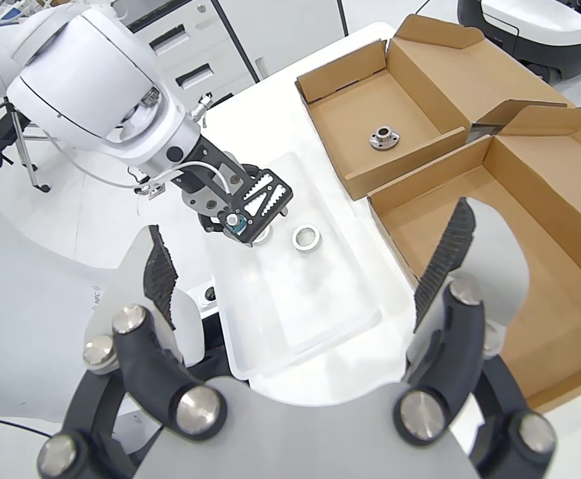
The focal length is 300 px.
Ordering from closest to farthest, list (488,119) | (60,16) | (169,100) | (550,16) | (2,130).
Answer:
(60,16)
(169,100)
(488,119)
(550,16)
(2,130)

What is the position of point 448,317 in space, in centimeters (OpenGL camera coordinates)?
(3.9, -2.0, -7.2)

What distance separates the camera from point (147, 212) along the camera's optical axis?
6.079 ft

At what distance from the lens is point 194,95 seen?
41.98 inches

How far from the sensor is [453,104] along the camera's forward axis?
18.09 inches

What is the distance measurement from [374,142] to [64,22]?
47.2cm

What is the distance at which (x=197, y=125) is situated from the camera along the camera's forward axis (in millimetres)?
297

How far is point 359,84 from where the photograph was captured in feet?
2.105

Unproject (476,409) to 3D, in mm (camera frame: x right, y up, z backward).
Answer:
(219, -204, -343)

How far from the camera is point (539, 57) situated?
3.609 ft

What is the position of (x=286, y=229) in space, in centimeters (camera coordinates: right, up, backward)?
(-1.2, 1.8, -54.9)

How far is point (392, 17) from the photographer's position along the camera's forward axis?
1.829 metres

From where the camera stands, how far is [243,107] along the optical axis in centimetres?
75.8

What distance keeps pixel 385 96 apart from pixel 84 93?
1.822 ft

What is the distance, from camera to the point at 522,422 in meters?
0.063

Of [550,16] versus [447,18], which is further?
[447,18]

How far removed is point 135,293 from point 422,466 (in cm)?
8.5

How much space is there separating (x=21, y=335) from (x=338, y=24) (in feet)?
3.702

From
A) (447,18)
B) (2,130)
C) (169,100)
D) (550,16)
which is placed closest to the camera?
(169,100)

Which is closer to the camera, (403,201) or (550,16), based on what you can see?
(403,201)

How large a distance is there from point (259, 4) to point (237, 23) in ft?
0.295

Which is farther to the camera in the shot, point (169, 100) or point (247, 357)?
point (247, 357)

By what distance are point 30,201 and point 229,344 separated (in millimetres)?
2870
